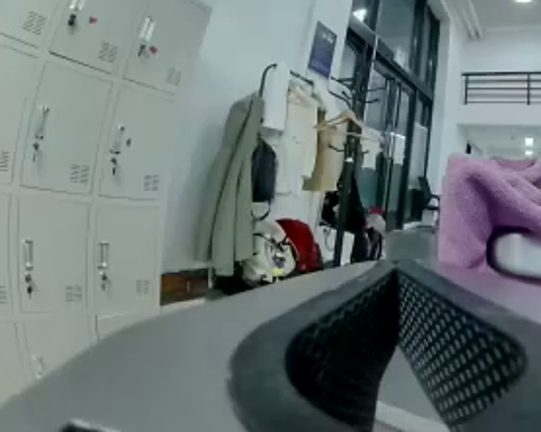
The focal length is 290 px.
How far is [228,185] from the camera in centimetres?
183.6

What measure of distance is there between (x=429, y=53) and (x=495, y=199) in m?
5.772

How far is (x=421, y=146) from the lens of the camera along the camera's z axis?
4614 mm

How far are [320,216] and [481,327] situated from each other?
278.7 centimetres

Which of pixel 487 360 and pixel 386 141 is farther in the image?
pixel 386 141

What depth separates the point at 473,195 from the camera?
11.7 centimetres

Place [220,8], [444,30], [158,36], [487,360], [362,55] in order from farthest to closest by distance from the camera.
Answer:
1. [444,30]
2. [362,55]
3. [220,8]
4. [158,36]
5. [487,360]

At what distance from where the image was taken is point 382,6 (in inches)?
127.45

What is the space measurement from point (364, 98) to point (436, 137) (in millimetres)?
2174

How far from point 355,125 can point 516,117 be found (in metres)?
4.832

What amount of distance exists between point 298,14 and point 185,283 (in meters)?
2.186

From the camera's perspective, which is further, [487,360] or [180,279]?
[180,279]

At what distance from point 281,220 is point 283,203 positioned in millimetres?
269

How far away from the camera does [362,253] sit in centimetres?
256.9

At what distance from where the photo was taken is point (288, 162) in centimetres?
197.3

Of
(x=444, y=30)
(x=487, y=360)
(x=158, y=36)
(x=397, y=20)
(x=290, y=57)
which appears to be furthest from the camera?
(x=444, y=30)

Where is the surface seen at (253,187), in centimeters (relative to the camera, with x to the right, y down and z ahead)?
(-10.4, -17.0, 191.3)

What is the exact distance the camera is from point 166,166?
1.397 meters

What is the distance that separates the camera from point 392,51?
3.488m

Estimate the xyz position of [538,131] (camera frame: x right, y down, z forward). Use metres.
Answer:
(5.013, -1.335, 3.883)

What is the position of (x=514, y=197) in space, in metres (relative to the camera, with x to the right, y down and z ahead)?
(0.109, -0.001, 0.105)

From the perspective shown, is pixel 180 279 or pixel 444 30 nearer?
pixel 180 279

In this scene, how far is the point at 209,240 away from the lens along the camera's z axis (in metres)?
1.880
